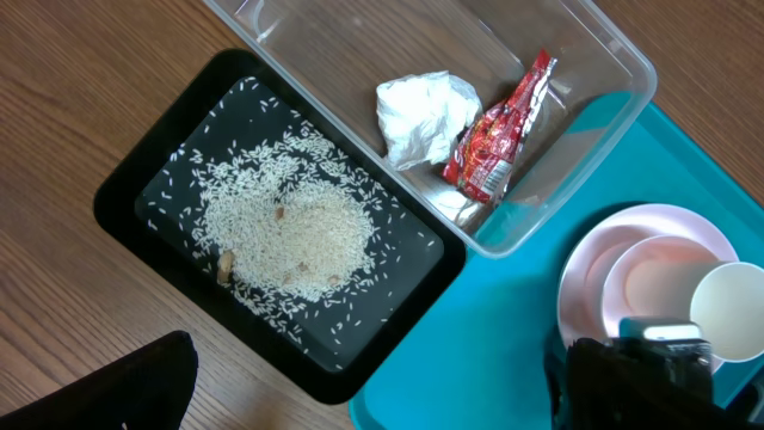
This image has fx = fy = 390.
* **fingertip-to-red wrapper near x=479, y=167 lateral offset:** Right: 8.0 cm
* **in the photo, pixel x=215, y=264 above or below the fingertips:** Above
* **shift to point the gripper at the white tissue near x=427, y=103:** Right: 3.5 cm, up: 1.7 cm
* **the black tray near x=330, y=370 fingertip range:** 29.7 cm
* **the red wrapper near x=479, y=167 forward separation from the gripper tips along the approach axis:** 24.2 cm
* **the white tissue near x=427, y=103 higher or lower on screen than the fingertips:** Higher
